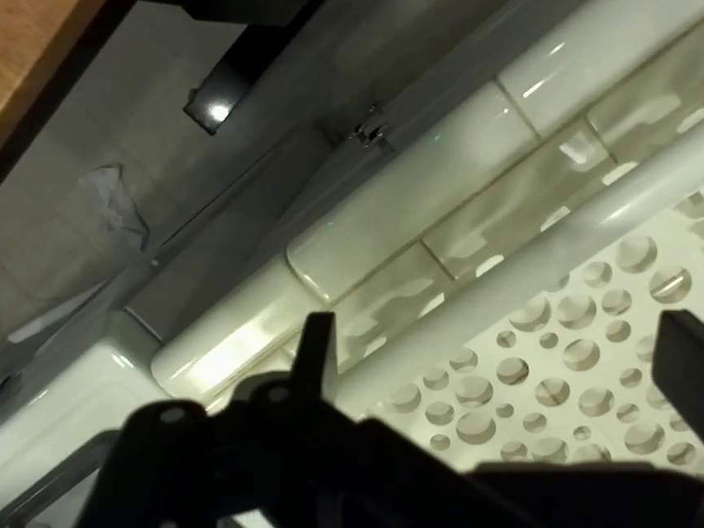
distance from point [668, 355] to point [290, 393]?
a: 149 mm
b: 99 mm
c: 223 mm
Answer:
b
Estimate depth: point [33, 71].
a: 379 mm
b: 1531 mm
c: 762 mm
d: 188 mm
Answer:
a
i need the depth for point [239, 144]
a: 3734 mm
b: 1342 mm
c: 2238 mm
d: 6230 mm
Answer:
b
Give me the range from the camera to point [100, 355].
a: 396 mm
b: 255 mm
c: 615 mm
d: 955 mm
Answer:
a
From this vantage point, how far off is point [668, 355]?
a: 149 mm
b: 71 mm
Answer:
a
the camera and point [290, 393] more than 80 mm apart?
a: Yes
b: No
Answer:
a
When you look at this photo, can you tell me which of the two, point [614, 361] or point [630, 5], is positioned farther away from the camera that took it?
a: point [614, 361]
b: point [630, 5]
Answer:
a
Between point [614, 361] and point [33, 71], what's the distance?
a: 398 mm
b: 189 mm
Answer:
a
